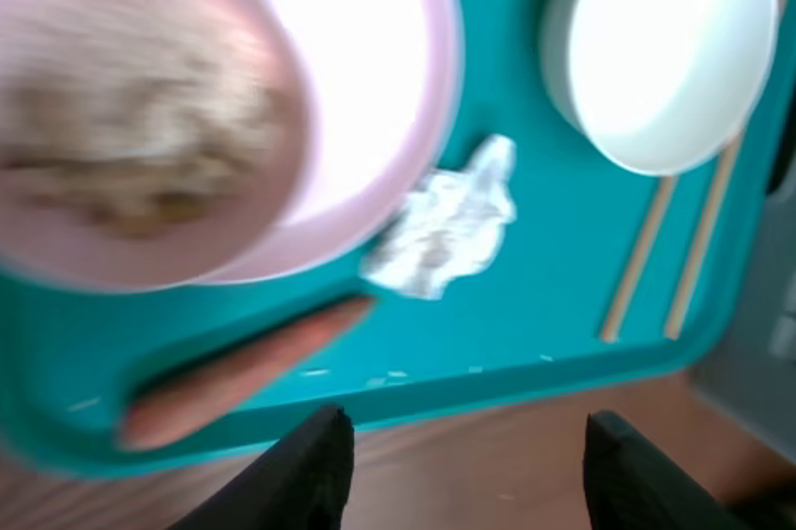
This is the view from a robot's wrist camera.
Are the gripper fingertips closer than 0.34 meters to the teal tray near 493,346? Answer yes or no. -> Yes
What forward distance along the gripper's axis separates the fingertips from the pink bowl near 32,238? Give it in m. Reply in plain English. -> Roughly 0.096 meters.
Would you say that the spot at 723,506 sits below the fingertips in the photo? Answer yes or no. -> Yes.
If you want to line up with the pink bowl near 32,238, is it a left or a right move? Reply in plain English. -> Left, judging by the image.
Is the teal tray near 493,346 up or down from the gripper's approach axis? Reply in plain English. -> Move the gripper down.
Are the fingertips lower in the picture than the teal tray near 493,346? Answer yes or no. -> Yes.
